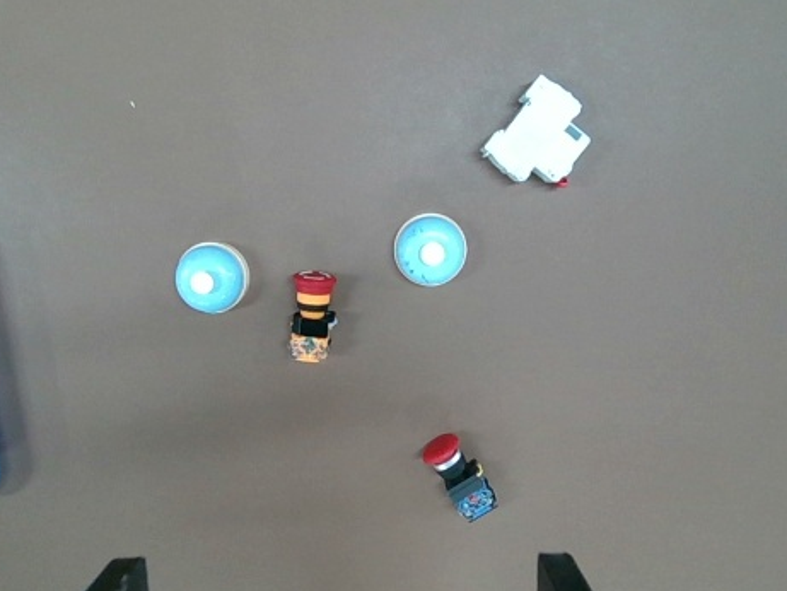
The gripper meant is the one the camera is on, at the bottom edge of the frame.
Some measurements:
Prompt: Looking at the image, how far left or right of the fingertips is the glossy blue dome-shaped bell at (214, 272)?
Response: 0.132 m left

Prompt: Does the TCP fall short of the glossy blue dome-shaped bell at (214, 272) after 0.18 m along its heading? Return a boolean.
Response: true

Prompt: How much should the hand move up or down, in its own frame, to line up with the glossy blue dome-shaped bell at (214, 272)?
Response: 0.060 m up

